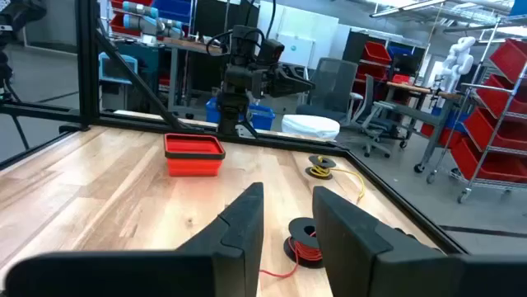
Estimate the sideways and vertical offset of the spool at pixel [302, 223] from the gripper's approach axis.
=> It's 0.042 meters right and 0.175 meters down.
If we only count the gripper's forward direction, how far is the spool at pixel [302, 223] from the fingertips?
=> Still 0.222 meters.
